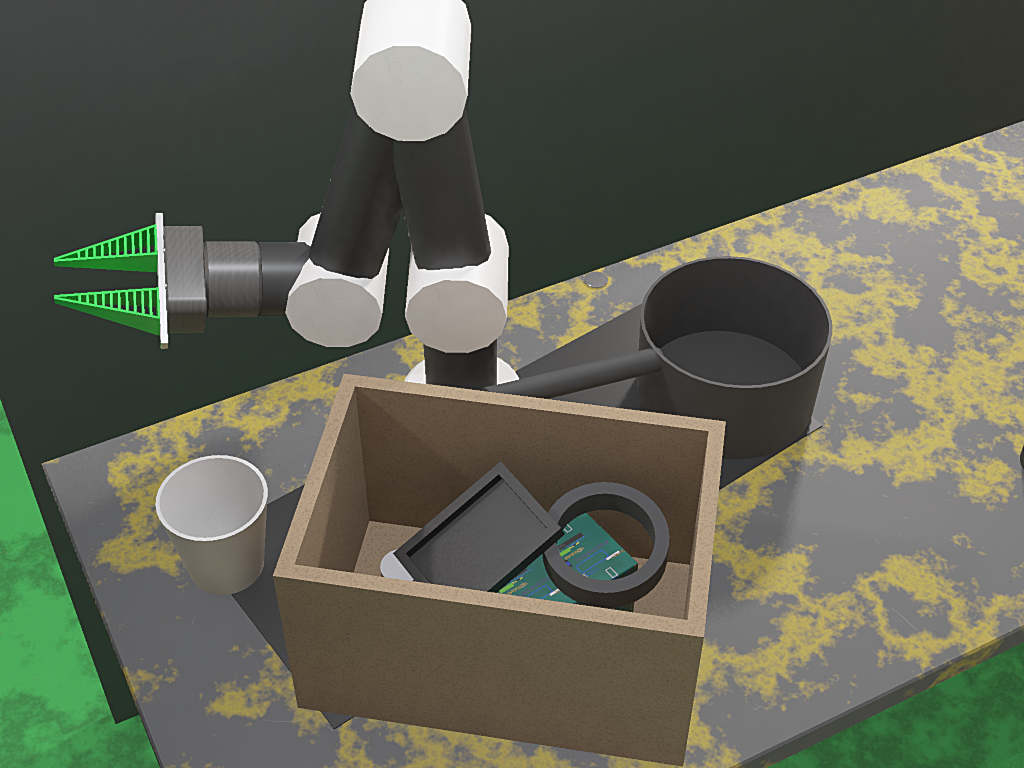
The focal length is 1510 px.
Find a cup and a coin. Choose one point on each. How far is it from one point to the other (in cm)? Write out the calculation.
Cup: at (215, 511), depth ≈ 126.6 cm
Coin: at (596, 279), depth ≈ 151.6 cm
Gap in the image plane ≈ 39.6 cm
Depth gap = 151.6 − 126.6 = 25.0 cm
Distance = √(gap in the image plane² + depth gap²) = √(39.6² + 25.0²) = 46.8 cm
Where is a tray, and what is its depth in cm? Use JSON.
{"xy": [481, 536], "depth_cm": 116.0}
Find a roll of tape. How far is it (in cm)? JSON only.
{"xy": [616, 587], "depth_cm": 111.9}
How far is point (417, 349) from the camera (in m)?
1.449
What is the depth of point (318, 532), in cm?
111.6
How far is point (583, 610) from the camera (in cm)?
102.9
